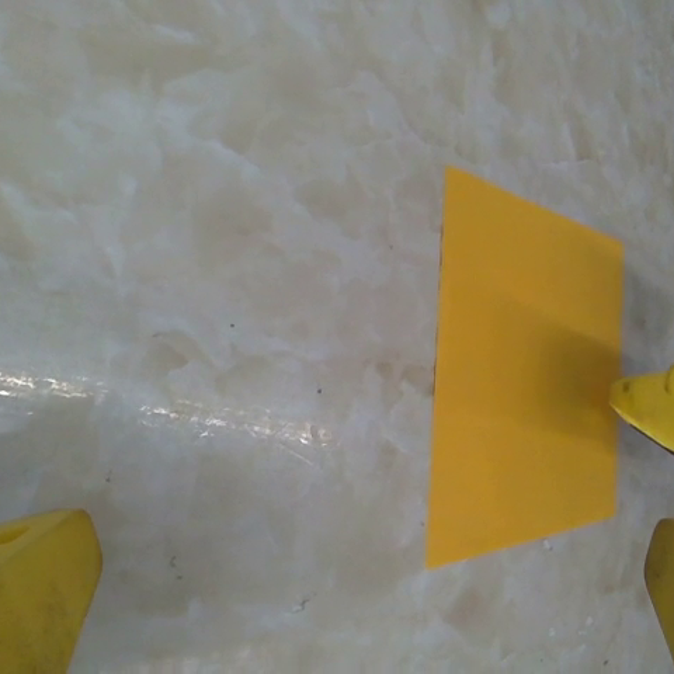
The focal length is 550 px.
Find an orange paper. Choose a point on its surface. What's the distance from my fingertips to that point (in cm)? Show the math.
Where the fingertips would meet: at (373, 543), depth ~ 9.4 cm
Orange paper: at (532, 281), depth ~ 32.2 cm
Ahead = object depth - fingertip depth = 32.2 - 9.4 = 22.8 cm
Right of the fingertips ~ 9.5 cm
Down from the fingertips ~ -6.9 cm
Total distance = sqrt(ahead**2 + right**2 + down**2) = sqrt(22.8**2 + 9.5**2 + (-6.9)**2) = 25.6 cm
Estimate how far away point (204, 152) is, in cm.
19.0
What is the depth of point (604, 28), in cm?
38.5
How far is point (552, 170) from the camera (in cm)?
33.7
